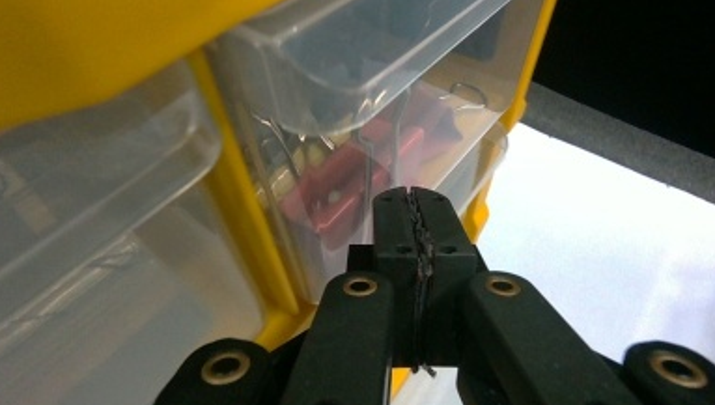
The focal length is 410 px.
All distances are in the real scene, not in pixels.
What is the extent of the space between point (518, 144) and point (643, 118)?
1018mm

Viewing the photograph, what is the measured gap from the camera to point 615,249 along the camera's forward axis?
0.362 m

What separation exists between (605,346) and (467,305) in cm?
30.9

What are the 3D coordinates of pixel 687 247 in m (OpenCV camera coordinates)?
(0.304, 0.041, 0.360)

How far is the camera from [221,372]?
0.061m

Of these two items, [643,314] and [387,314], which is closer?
[387,314]

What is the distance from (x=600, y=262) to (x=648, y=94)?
41.45 inches

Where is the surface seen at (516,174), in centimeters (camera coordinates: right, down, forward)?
(16.7, -2.9, 42.1)

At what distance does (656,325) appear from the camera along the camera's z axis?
31.8cm

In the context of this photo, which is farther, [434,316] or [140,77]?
[434,316]

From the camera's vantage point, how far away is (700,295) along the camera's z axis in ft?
1.087

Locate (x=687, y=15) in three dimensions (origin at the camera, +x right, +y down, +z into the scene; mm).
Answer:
(793, -448, 950)

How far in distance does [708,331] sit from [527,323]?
366 millimetres

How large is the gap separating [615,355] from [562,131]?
1.124m

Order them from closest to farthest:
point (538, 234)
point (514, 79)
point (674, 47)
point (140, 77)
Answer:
1. point (140, 77)
2. point (514, 79)
3. point (538, 234)
4. point (674, 47)

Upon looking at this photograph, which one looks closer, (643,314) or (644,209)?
(643,314)

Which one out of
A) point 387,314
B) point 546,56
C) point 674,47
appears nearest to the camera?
point 387,314

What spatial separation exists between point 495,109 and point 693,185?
130.1cm

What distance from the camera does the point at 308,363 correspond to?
5.7cm

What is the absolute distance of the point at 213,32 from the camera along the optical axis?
1.61 inches

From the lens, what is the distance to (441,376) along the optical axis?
0.301m

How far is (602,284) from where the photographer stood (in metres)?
0.341

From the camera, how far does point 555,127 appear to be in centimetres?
128.1
